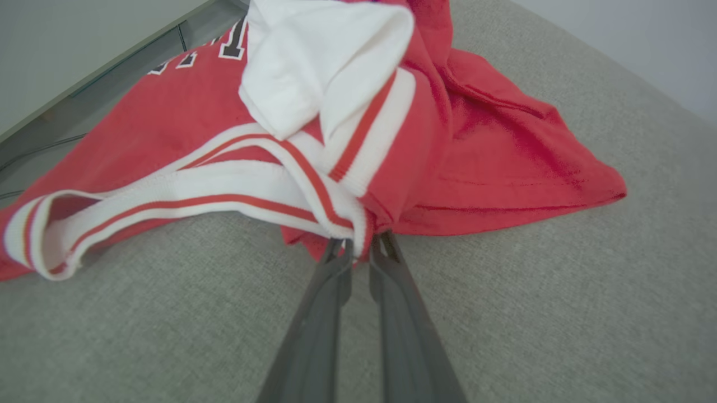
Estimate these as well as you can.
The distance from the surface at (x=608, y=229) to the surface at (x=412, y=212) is 9.7cm.
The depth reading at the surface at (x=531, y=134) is 13.4cm.
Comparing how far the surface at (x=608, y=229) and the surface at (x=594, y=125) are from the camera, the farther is the surface at (x=594, y=125).
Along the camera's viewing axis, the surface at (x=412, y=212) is 12.3cm out.
